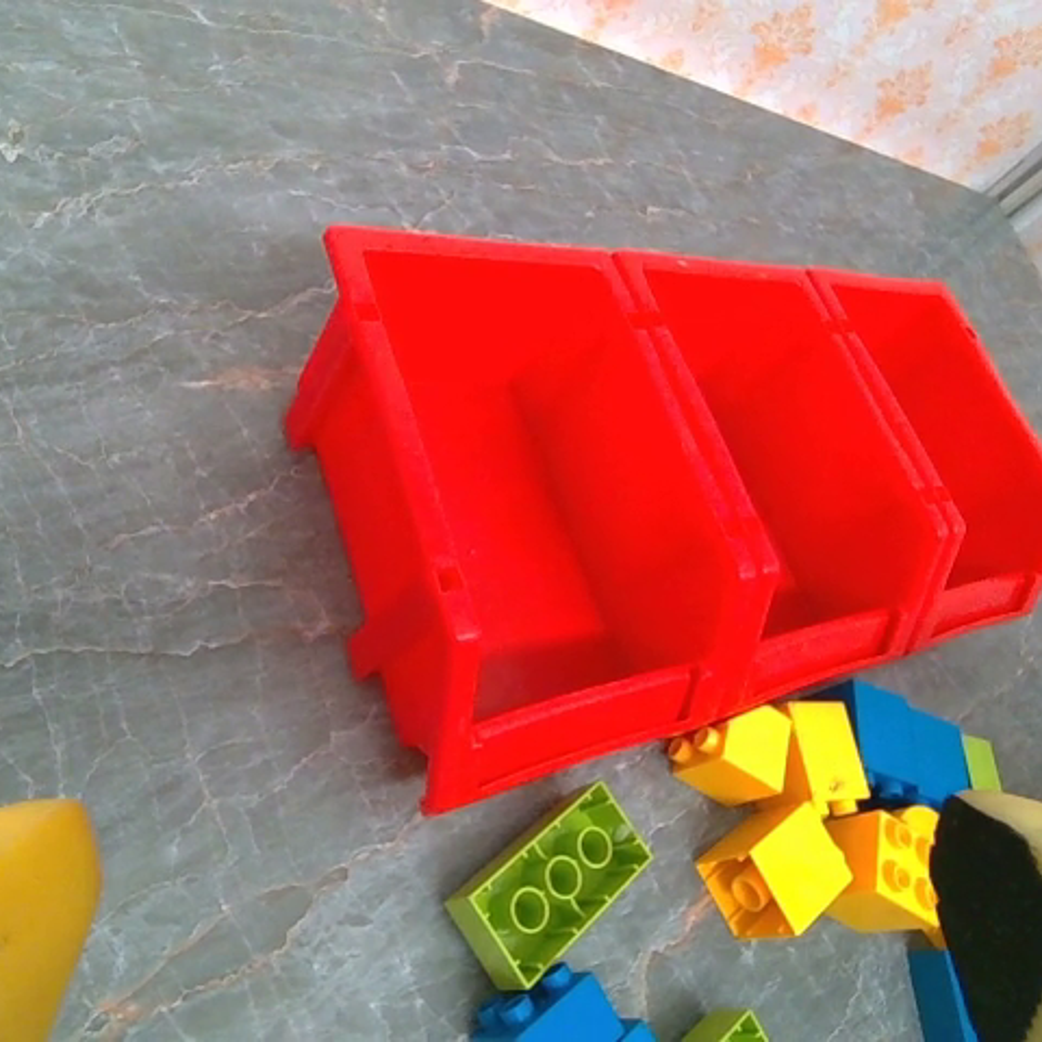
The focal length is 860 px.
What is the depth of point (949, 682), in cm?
43.9
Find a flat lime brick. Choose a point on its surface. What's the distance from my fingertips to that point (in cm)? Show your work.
Where the fingertips would meet: at (508, 839), depth: about 9.4 cm
Flat lime brick: at (552, 880), depth: about 27.7 cm
Ahead = object depth - fingertip depth = 27.7 - 9.4 = 18.3 cm
Right of the fingertips: about 1.7 cm
Down from the fingertips: about 8.2 cm
Straight-line distance = sqrt(ahead^2 + right^2 + down^2) = sqrt(18.3^2 + 1.7^2 + 8.2^2) = 20.1 cm
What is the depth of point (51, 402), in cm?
28.4
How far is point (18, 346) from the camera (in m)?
0.29
